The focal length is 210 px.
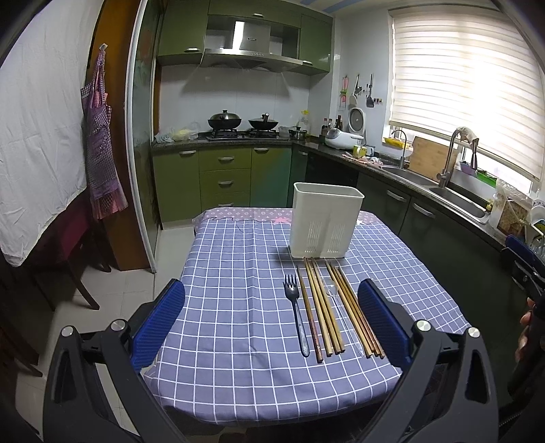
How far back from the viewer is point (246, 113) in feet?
6.842

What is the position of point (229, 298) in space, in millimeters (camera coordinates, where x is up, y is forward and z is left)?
(-133, 353, 74)

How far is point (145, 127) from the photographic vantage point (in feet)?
4.352

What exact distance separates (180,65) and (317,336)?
2417 millimetres

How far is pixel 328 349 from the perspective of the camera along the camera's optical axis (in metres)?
0.263

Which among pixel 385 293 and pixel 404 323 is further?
pixel 385 293

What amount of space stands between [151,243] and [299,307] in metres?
1.410

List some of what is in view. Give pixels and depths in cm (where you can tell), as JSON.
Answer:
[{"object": "clear plastic utensil", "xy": [331, 293]}, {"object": "dark fork", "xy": [296, 308], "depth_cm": 34.1}, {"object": "upright white slotted plastic holder", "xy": [326, 219], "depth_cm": 42.1}, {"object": "checked cloth tabletop", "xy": [234, 306], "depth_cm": 33.6}]

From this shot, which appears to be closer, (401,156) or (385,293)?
(385,293)

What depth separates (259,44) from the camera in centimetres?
149.1

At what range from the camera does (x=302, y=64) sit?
5.383 feet

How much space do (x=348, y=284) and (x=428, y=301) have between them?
199 mm

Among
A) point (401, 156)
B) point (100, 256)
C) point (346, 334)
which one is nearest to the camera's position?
point (346, 334)

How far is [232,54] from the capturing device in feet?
4.468

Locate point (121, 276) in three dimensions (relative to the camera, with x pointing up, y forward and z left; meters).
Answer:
(-0.393, 1.221, 1.101)

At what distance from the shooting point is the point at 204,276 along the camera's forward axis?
395 millimetres

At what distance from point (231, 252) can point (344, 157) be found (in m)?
1.136

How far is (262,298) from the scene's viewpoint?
35.8 cm
